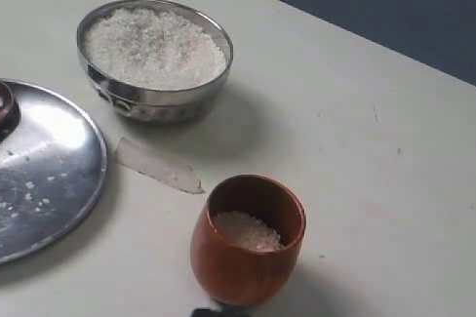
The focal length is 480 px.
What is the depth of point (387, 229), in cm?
41.9
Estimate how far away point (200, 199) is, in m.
0.408
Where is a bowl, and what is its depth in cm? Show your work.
Pixel: (138, 102)
Edge pixels: (80, 61), (231, 61)
Span in the image = 231 - 80 = 151 px
Real span ≈ 13.0 cm
Depth = focal length × real span / span in the image = 480 × 13.0 / 151 = 41.3 cm
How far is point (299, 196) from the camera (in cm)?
42.8
